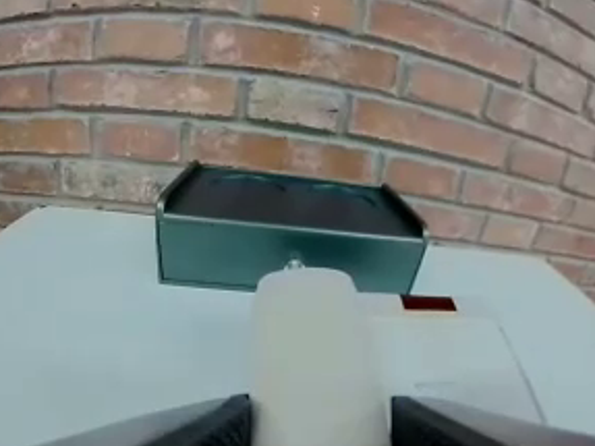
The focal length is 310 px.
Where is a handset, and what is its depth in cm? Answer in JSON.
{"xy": [318, 422], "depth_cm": 8.6}
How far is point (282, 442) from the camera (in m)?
0.084
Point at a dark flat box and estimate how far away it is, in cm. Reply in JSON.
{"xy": [291, 235], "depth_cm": 26.1}
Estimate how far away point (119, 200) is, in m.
0.372
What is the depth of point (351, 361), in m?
0.098
